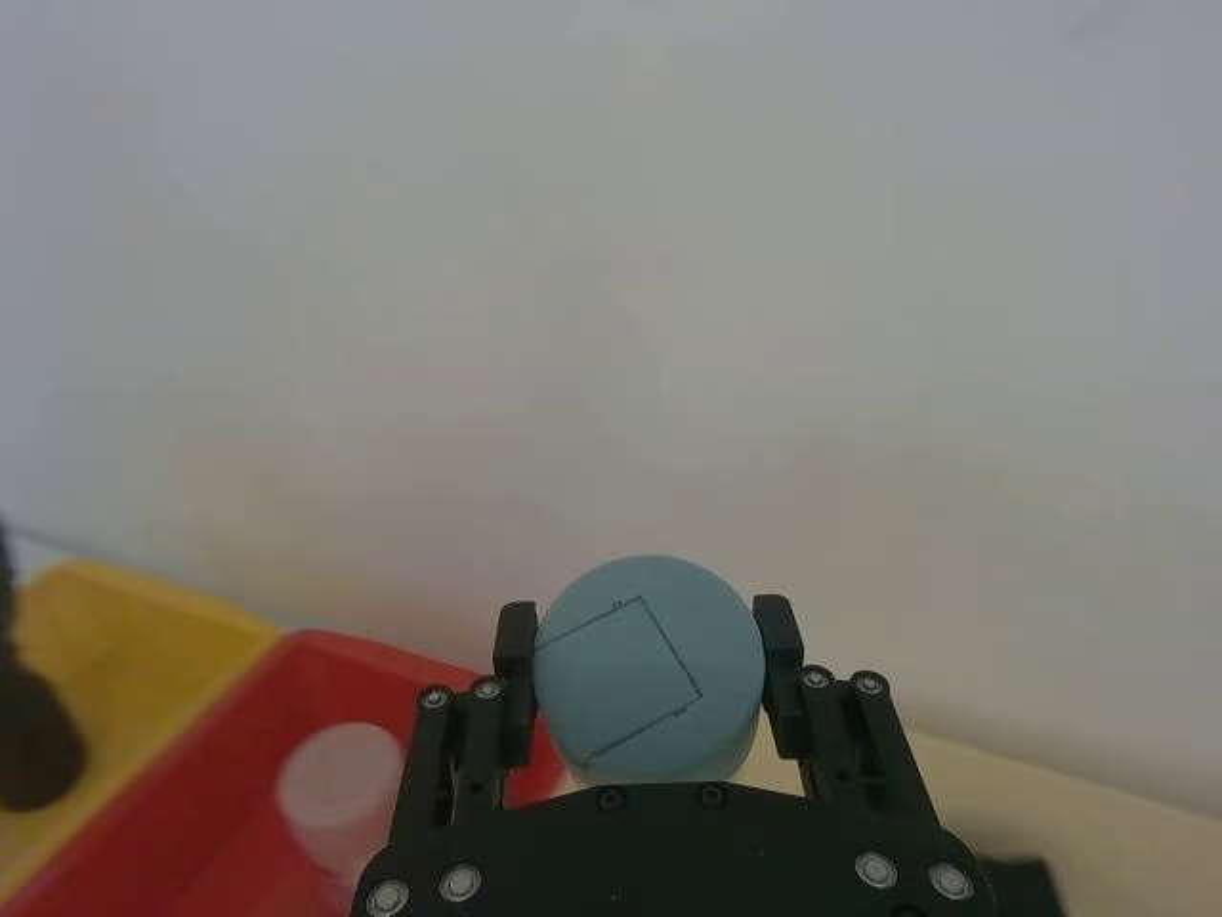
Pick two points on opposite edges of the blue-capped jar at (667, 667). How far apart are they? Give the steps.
Physical span ≈ 4.6 cm
Opposite edges: (535, 672), (764, 665)
Span in pixels = √((764 - 535)² + (672 - 665)²) = 229 px
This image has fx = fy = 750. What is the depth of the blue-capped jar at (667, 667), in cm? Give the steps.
Distance from the camera = focal length × physical span / span in pixels = 750 × 4.6 / 229 = 15.1 cm
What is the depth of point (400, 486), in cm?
47.0
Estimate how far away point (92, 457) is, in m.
0.539
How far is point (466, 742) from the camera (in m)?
0.138
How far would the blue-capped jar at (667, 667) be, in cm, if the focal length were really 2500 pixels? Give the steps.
Distance from the camera = focal length × physical span / span in pixels = 2500 × 4.6 / 229 = 50.2 cm
